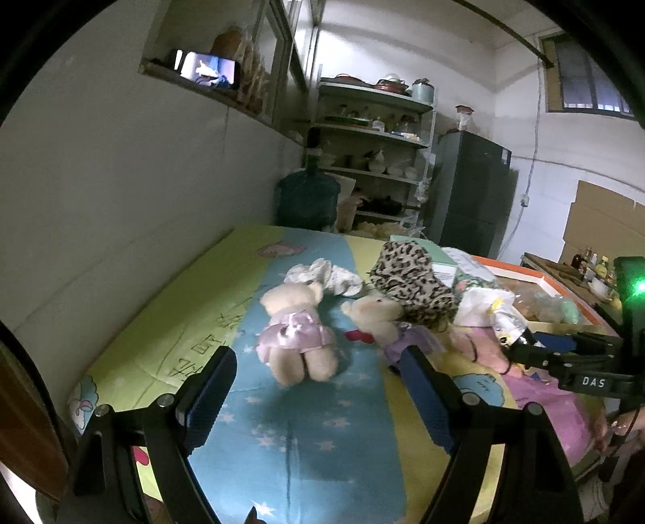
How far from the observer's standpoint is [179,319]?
21.8 centimetres

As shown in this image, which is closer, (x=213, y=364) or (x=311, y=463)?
(x=213, y=364)

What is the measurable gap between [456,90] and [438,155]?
2.849ft

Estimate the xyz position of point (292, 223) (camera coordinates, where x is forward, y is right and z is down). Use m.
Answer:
(1.049, -0.122, -0.247)

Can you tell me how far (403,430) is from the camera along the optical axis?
0.141 metres

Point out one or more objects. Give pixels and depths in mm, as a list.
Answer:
- white crumpled cloth (323, 278): 246 mm
- lilac satin skirt (294, 335): 177 mm
- leopard-print cloth (411, 282): 233 mm

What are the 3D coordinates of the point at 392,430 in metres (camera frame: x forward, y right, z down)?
(0.141, 0.049, 0.102)

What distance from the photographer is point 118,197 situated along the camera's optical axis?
0.167 m

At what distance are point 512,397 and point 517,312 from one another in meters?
0.104

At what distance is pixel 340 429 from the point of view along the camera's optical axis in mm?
141

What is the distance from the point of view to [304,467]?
114 millimetres

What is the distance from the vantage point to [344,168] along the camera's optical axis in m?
1.900

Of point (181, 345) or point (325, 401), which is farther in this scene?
point (181, 345)

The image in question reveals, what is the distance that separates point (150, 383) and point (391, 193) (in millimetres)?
2297

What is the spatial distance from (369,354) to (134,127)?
32.0cm

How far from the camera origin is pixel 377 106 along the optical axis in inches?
72.10

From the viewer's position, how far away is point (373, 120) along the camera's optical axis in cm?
187.9

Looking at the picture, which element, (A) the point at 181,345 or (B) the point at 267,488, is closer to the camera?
(B) the point at 267,488
